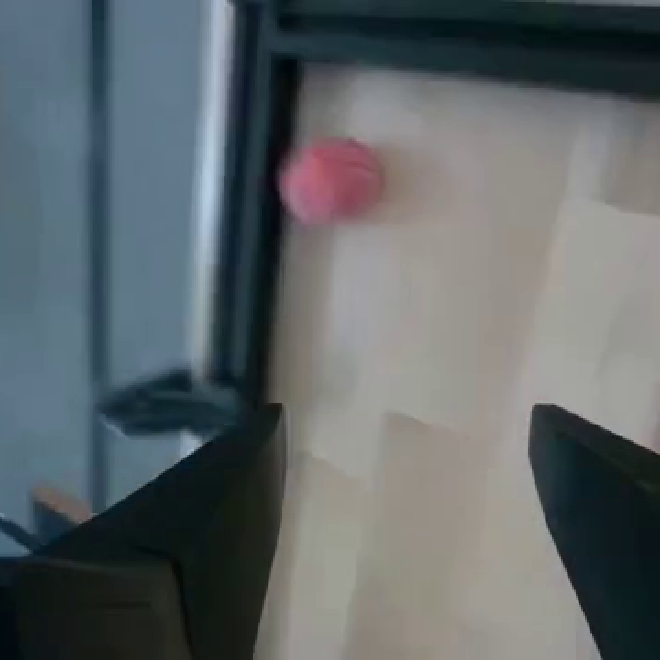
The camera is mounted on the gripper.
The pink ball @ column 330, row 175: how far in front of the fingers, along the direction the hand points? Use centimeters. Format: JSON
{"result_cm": 10.3}

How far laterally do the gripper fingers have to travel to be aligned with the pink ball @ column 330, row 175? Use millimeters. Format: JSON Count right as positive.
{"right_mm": -22}

